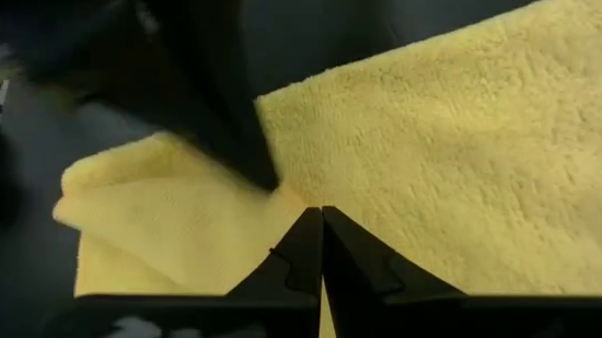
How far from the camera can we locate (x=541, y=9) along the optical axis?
5.15 inches

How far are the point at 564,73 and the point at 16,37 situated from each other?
0.539ft

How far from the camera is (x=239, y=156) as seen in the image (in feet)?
0.40

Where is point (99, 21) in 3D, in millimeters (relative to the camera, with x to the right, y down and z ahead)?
(-53, -38, 87)

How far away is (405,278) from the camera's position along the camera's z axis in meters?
0.06

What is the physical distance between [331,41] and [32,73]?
0.443 feet

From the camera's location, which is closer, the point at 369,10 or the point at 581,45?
the point at 581,45

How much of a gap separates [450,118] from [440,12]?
0.219 feet

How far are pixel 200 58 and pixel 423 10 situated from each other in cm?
11.5

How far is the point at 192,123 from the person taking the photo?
0.11 meters

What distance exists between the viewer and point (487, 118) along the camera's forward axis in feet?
0.41

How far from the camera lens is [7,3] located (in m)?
0.08

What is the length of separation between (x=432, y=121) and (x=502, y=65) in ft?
0.11

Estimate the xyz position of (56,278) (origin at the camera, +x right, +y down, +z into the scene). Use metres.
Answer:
(-0.149, 0.066, 0.207)

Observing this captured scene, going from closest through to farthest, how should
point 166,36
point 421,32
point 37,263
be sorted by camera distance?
point 166,36 → point 421,32 → point 37,263

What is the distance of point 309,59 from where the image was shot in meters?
0.18

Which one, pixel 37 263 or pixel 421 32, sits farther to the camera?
pixel 37 263

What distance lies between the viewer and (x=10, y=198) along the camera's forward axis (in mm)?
254

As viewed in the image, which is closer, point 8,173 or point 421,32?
point 421,32

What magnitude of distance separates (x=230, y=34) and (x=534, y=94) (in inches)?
4.14

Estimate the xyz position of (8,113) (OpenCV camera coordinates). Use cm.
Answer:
(-26.1, -4.9, 29.7)

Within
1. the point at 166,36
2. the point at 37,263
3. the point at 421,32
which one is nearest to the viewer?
the point at 166,36

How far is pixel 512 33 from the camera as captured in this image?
0.13 m
